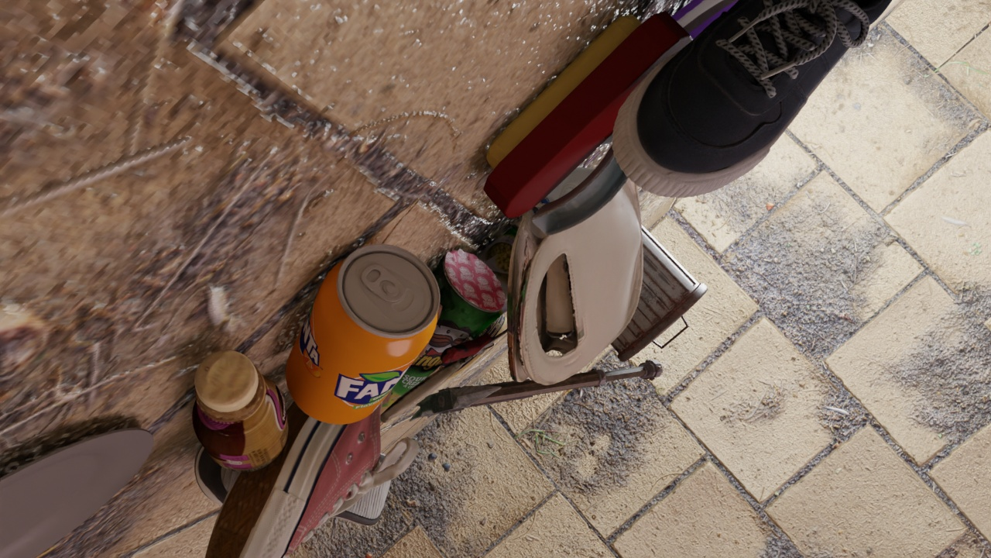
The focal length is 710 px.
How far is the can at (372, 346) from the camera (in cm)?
49.7
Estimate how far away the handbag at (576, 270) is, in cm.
67.5
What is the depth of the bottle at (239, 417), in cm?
46.1
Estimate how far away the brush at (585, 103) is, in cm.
49.9
